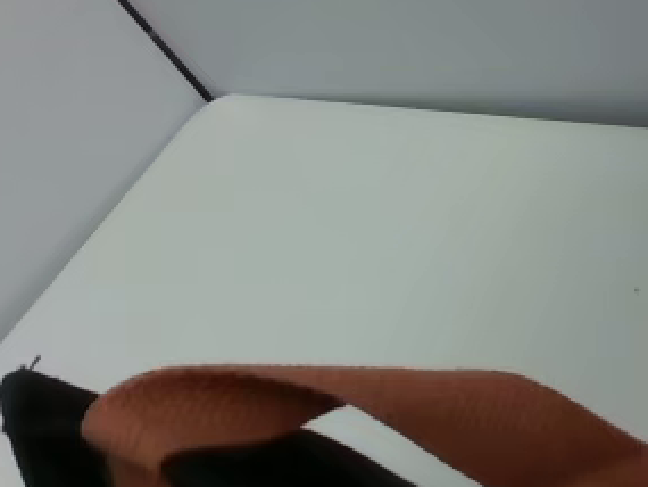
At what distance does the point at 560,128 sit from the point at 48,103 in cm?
33.0

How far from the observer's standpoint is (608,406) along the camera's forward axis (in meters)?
0.48

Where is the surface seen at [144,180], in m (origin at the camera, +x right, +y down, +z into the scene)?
(-0.107, -0.037, 0.828)

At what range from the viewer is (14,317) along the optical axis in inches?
32.14

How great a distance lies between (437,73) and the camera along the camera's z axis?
26.29 inches

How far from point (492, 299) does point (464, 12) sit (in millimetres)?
134

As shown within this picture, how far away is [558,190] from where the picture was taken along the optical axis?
582 mm

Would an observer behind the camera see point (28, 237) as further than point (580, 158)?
Yes

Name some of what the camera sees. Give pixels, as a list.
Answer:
- strap [517,440]

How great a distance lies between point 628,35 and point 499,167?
0.319 feet

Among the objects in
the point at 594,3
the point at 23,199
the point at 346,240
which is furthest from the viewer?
the point at 23,199

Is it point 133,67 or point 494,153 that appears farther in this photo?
point 133,67

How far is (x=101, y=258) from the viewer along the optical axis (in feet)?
2.62

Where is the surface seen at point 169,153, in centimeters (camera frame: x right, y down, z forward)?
(-9.3, -5.4, 83.6)

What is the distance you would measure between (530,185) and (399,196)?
7.8cm

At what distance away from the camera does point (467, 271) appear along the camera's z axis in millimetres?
582

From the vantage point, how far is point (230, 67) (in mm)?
806

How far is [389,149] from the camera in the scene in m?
0.69
